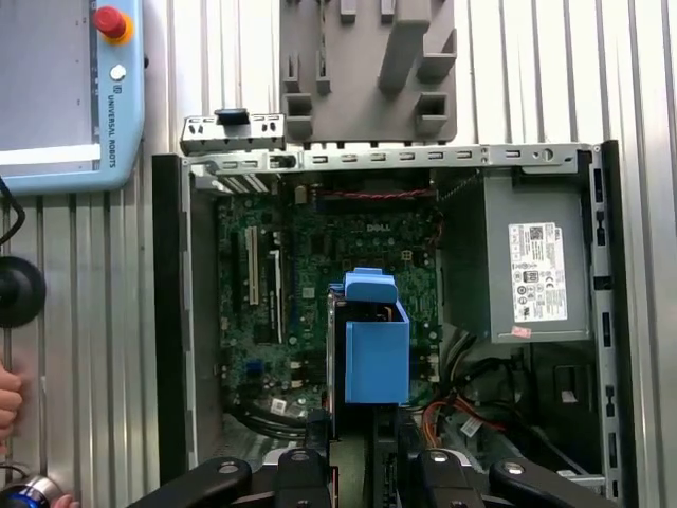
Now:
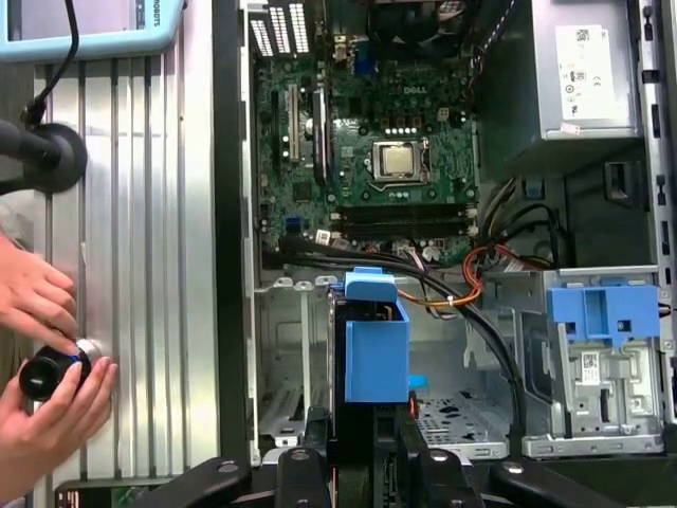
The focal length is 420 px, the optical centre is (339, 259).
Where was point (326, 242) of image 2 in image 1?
[281, 411]
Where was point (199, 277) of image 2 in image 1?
hidden
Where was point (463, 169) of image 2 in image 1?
[427, 310]
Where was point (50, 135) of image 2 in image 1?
[6, 269]
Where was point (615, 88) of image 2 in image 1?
[567, 290]
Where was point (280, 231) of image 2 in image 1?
[241, 373]
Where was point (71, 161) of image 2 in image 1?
[29, 294]
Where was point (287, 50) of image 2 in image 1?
[245, 190]
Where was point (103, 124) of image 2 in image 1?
[62, 257]
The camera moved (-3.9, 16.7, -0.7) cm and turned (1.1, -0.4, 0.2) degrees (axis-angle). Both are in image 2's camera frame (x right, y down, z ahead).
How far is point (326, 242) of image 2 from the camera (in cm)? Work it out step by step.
Same point in image 1: (281, 411)
Lens distortion: small
Corrected for the turn = (281, 411) rotated by (-1.1, 0.4, -0.2) degrees = (284, 420)
Disparity in y = 420 - 242 = 178 px
Pixels from centre = 420 - 259 = 161 px
Depth = (focal length * move down - pixels from centre * move ahead) / disparity = (420 * 16.7 - 161 * (-0.7)) / 178 = (7014 - (-112.7)) / 178 = 7126.7 / 178 = 40.0 cm
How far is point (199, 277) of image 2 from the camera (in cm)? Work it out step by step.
Same point in image 1: hidden, so can't triangulate
Estimated depth: about 48.3 cm
